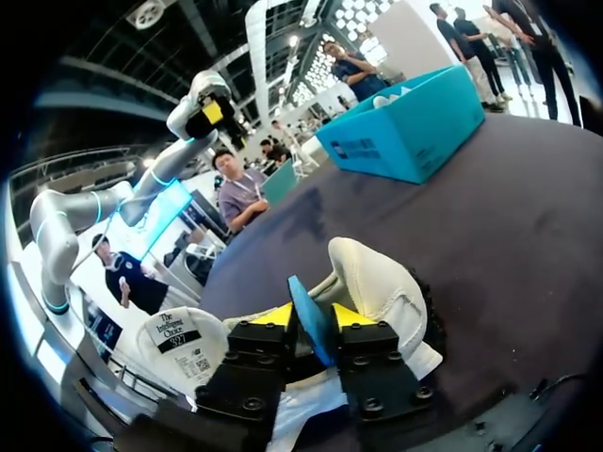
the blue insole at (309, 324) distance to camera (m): 0.09
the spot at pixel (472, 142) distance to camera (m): 0.26
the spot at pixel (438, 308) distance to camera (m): 0.14
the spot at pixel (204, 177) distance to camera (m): 4.90
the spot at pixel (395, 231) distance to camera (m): 0.25
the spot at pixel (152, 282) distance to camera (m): 1.28
